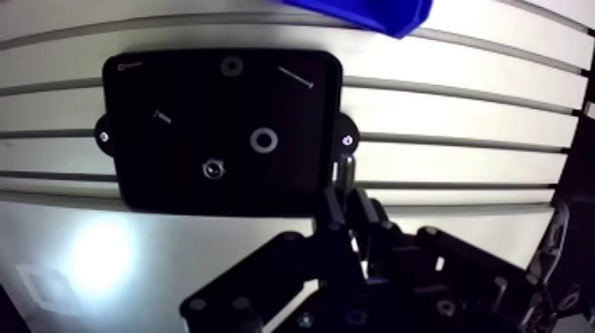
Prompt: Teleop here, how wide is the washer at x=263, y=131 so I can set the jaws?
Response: 2.4 cm.

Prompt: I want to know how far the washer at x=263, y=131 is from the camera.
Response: 29.0 cm.

